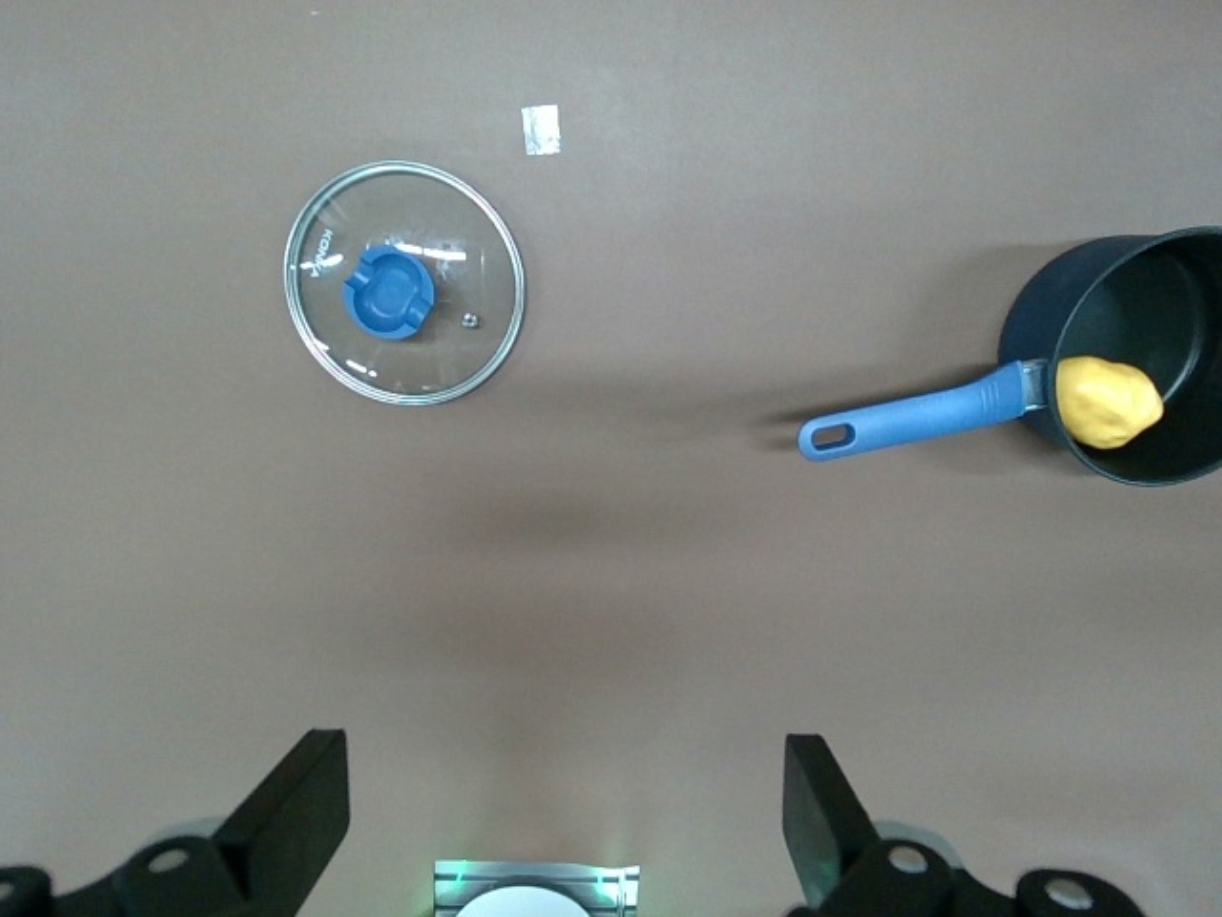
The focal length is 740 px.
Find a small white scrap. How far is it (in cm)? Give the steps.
Pixel: (541, 119)
Edges: (539, 105), (543, 153)
Apparent span = sqrt((543 - 539)**2 + (153 - 105)**2) = 48 px
Actual span ~ 3.1 cm
Distance = focal length * actual span / apparent span = 740 * 3.1 / 48 = 47.8 cm
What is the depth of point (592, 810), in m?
0.671
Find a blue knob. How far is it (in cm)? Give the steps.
Pixel: (388, 291)
Edges: (366, 331), (412, 257)
Apparent span = sqrt((412 - 366)**2 + (331 - 257)**2) = 87 px
Actual span ~ 5.8 cm
Distance = focal length * actual span / apparent span = 740 * 5.8 / 87 = 49.3 cm
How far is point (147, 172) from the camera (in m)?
0.511
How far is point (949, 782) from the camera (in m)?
0.669
